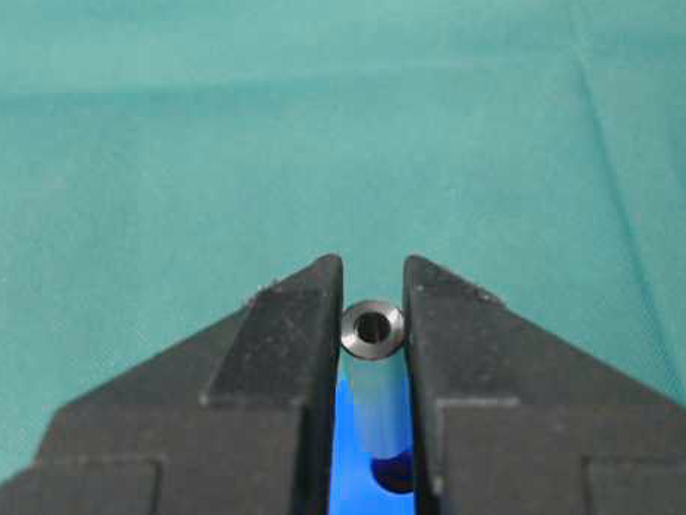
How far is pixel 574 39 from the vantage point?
0.348 m

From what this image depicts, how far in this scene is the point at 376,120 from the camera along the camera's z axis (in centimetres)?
33.1

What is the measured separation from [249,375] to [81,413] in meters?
0.018

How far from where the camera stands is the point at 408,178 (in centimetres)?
31.8

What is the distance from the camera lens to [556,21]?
0.353 metres

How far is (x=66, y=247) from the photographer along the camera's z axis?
30.8 centimetres

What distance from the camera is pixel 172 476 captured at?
83 millimetres

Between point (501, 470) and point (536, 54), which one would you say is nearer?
point (501, 470)

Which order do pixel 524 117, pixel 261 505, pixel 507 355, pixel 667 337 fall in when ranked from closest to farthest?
pixel 261 505
pixel 507 355
pixel 667 337
pixel 524 117

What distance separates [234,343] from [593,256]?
0.682ft

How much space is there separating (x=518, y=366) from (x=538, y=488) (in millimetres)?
26

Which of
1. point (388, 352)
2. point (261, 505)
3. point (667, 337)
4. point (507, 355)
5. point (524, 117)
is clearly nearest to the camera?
point (261, 505)

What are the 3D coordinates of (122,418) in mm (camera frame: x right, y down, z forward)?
(-21, 15, 93)

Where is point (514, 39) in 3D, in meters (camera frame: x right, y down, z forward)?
(0.062, -0.079, 0.349)

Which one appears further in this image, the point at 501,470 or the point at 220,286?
the point at 220,286

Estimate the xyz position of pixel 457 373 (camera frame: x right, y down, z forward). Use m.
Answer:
(0.012, 0.013, 0.105)

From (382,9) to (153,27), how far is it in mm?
84

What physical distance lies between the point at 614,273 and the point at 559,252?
1.8 centimetres

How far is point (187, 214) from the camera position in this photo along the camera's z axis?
0.313 metres

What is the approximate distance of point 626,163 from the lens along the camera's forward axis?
12.52 inches

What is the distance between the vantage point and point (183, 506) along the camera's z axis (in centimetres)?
8.0

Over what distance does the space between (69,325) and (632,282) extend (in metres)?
0.170
